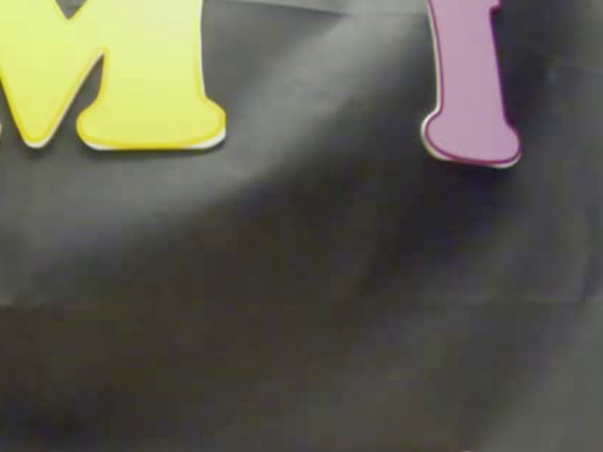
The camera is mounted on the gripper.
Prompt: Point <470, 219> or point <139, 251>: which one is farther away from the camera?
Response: Point <470, 219> is the more distant one.

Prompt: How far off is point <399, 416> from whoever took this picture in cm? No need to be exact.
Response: Close to 47 cm.

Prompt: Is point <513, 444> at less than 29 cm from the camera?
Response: no

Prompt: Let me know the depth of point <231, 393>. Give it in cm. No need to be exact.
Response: Close to 43 cm.

